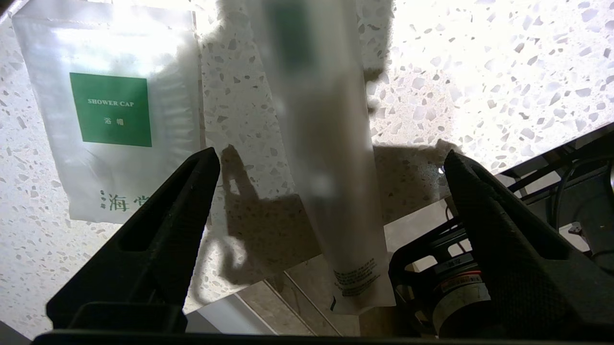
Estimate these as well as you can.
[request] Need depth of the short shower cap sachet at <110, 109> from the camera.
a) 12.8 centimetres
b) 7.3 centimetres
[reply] a
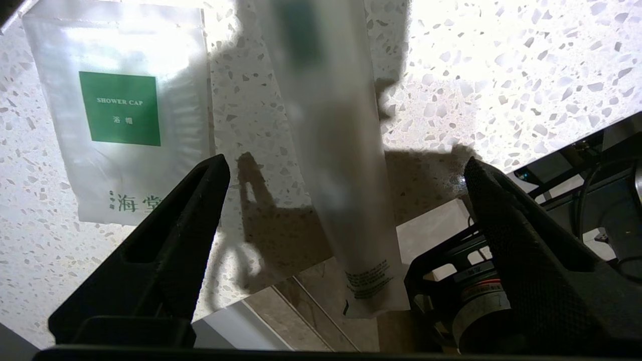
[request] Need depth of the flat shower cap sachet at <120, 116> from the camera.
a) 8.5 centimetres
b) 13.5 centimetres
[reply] b
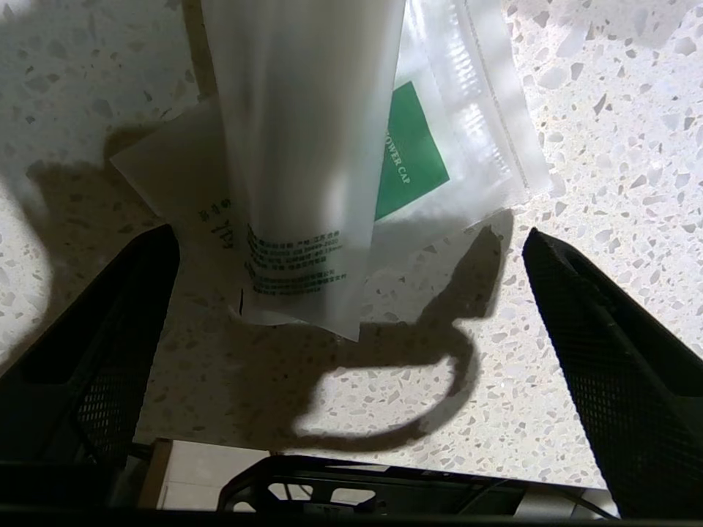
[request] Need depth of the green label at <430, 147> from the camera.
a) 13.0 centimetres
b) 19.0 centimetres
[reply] a
